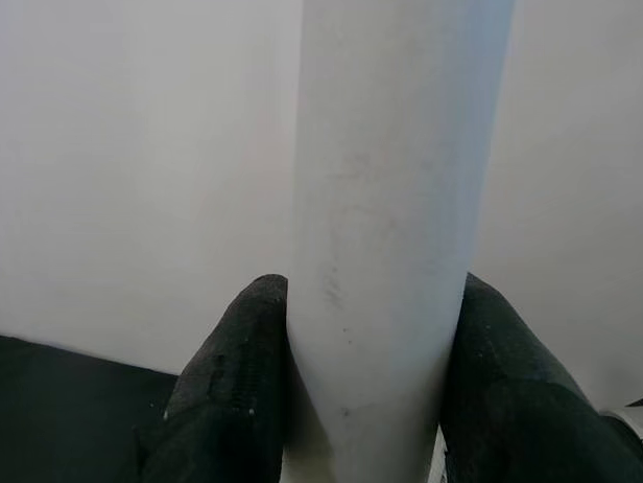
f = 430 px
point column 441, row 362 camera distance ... 6.9 centimeters.
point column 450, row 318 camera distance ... 6.8 centimeters.
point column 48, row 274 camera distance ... 44.2 centimeters.
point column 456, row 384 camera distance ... 6.9 centimeters.
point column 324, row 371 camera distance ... 6.7 centimeters.
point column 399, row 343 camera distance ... 6.3 centimeters.
